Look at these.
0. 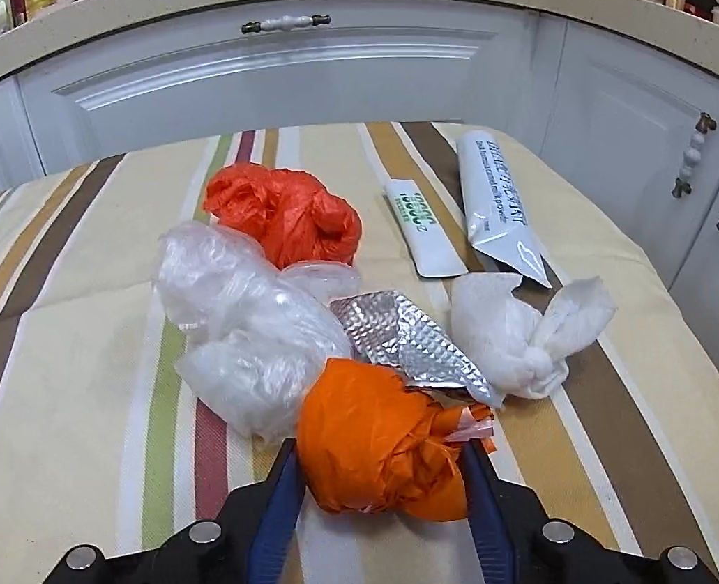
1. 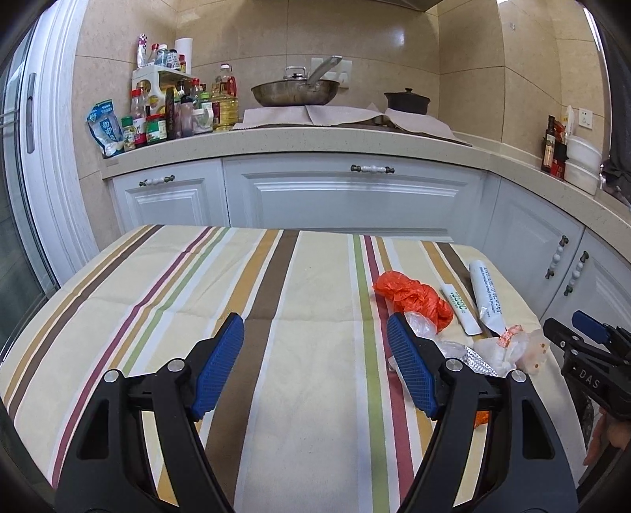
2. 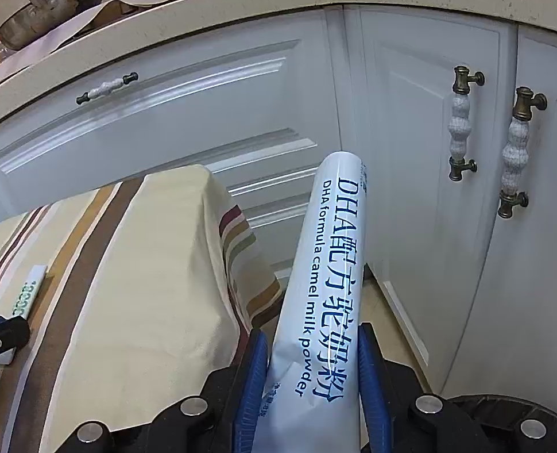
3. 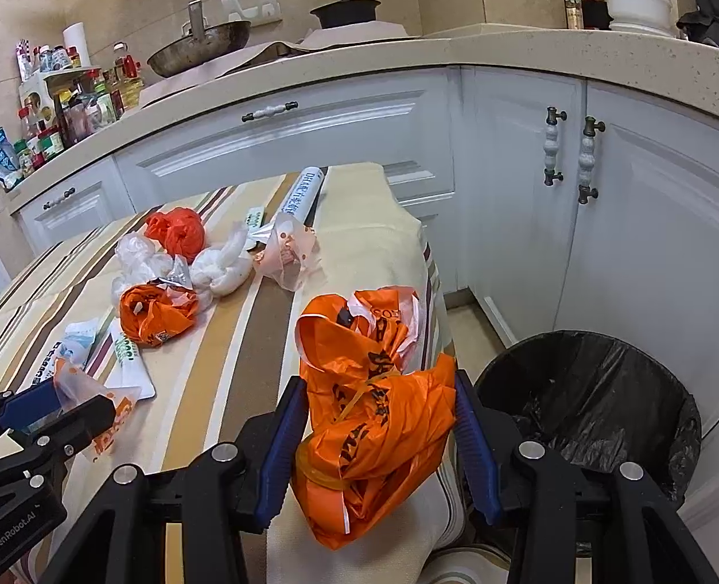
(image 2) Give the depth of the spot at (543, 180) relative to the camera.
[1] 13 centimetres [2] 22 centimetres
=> 2
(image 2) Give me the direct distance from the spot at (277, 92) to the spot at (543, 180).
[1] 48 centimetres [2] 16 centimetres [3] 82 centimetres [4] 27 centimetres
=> 1
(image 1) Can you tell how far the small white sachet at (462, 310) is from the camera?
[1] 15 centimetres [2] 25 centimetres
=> 2
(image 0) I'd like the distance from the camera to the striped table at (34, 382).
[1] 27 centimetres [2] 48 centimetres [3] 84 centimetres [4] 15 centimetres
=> 4
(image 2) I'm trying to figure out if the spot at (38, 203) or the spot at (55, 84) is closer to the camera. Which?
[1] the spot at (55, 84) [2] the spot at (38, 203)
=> 1
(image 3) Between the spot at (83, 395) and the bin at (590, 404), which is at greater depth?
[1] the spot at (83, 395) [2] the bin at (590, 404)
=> 2
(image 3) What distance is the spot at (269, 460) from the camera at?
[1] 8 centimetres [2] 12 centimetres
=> 1
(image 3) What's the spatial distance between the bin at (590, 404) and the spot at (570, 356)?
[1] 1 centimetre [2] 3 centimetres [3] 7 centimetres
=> 3
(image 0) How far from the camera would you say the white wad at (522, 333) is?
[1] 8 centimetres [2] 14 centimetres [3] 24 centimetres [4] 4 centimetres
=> 2
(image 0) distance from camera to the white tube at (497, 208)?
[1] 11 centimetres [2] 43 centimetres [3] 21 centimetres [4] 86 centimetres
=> 3
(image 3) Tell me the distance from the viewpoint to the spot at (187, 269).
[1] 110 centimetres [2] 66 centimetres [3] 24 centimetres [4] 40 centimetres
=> 3
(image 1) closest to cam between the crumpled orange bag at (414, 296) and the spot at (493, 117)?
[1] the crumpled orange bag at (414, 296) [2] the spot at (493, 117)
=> 1
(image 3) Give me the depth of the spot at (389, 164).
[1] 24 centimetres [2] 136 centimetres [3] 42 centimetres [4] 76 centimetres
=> 4
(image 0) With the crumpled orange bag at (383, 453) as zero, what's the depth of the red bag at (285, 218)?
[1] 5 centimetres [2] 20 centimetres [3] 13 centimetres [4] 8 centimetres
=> 4
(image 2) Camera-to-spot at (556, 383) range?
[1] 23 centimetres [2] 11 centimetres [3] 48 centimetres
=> 1
